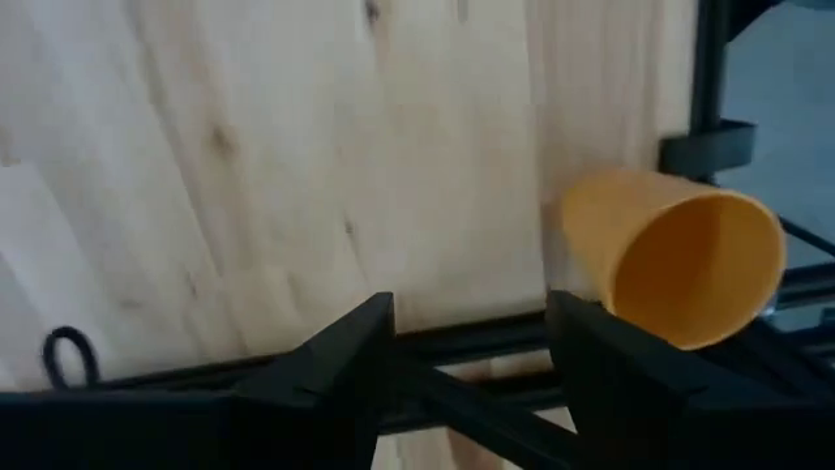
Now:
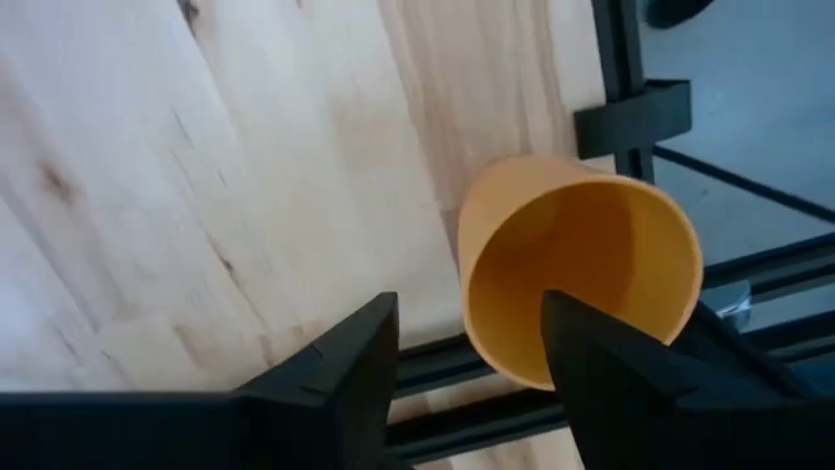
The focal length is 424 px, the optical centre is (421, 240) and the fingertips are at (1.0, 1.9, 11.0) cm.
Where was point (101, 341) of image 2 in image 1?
[221, 285]
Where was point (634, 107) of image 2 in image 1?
[710, 141]
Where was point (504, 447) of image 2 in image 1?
[545, 413]
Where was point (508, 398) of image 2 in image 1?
[550, 373]
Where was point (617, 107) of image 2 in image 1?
[697, 140]
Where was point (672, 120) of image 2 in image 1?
[737, 156]
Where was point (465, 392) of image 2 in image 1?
[522, 361]
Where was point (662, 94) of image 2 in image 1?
[733, 133]
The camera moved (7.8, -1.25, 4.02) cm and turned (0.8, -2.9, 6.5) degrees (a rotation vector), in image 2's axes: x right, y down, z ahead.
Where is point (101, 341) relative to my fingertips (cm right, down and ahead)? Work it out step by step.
In image 1: (221, 285)
Lens distortion: small
With the camera's turn undone = (221, 285) rotated by (-0.8, 2.9, -6.5) degrees = (253, 311)
Parallax in x = 253 - 101 = 152 px
Pixels from centre = 253 - 421 = -168 px
Depth = (focal length * move right - pixels from centre * move ahead) / parallax = (424 * 7.8 - (-168) * 4.02) / 152 = (3307.2 - (-675.36)) / 152 = 3982.56 / 152 = 26.2 cm
Right of the camera ≈ -20.1 cm
Down from the camera ≈ 6.3 cm
Offset = (right, down, depth) - fingertips = (-20.1, 6.3, 26.2) - (1.0, 1.9, 11.0) = (-21.1, 4.4, 15.2) cm
Would the fingertips close on that exact spot? no
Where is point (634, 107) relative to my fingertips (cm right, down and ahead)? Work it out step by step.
In image 1: (710, 141)
Lens distortion: small
With the camera's turn undone = (710, 141) rotated by (-0.8, 2.9, -6.5) degrees = (728, 109)
Parallax in x = 728 - 634 = 94 px
Pixels from centre = 728 - 421 = 307 px
Depth = (focal length * move right - pixels from centre * move ahead) / parallax = (424 * 7.8 - 307 * 4.02) / 94 = (3307.2 - 1234.14) / 94 = 2073.06 / 94 = 22.1 cm
Right of the camera = (x - centre x) * depth / focal length = (634 - 421) * 22.1 / 424 = 11.1 cm
Down from the camera = (y - centre y) * depth / focal length = (107 - 240) * 22.1 / 424 = -6.9 cm
Offset = (right, down, depth) - fingertips = (11.1, -6.9, 22.1) - (1.0, 1.9, 11.0) = (10.1, -8.8, 11.1) cm
Would the fingertips close on that exact spot? no
